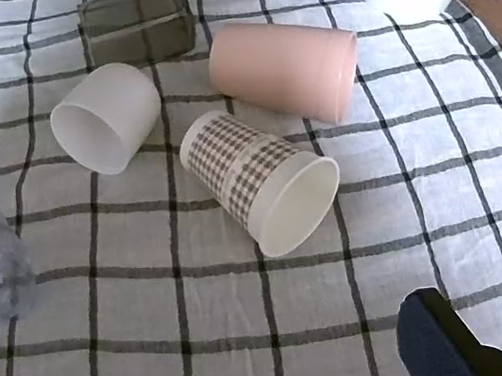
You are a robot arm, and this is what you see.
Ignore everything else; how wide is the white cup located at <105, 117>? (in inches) Looks like 2.6 inches.
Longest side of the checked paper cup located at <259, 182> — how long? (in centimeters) Around 10.6 centimeters long.
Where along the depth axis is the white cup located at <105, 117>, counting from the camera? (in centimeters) Close to 34.4 centimeters.
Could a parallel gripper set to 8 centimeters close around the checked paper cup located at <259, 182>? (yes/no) Yes.
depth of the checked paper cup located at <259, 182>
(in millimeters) It's about 300 millimeters away.
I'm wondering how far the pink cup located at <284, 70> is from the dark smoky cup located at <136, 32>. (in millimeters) That's roughly 135 millimeters.
